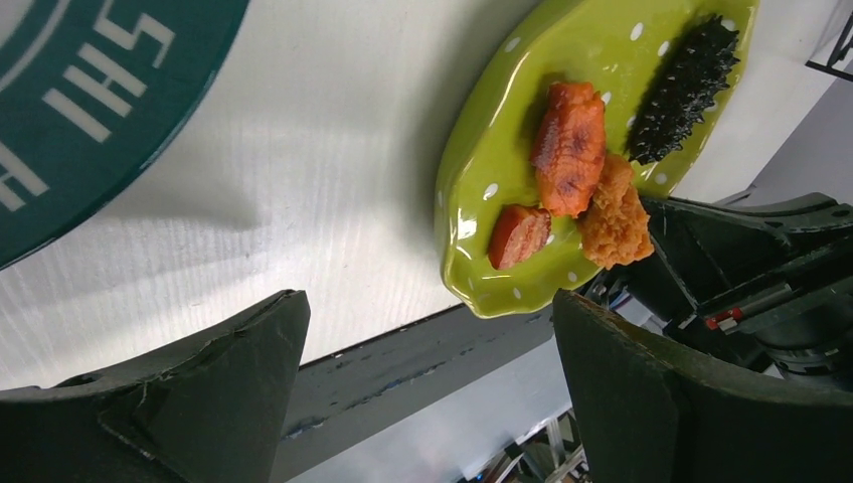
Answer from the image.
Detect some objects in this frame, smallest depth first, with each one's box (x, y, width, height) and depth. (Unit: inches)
- dark green round sign: [0, 0, 248, 269]; 3.4 in
- green polka dot plate: [435, 0, 323, 317]; 7.5 in

